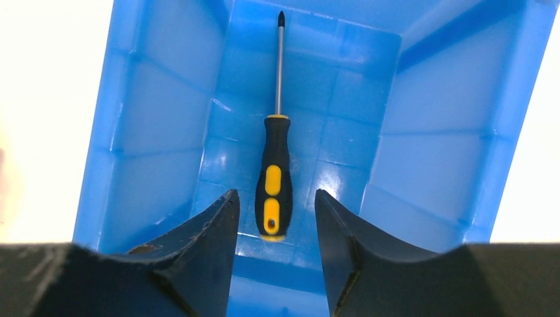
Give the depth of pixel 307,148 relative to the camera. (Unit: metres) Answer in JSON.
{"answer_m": 0.214}
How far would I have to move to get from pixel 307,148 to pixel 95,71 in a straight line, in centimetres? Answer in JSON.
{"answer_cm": 16.7}
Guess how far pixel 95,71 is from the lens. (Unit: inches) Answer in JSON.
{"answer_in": 8.2}
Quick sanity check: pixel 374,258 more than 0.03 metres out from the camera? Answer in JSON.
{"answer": true}
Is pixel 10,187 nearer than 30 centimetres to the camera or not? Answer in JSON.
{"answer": true}
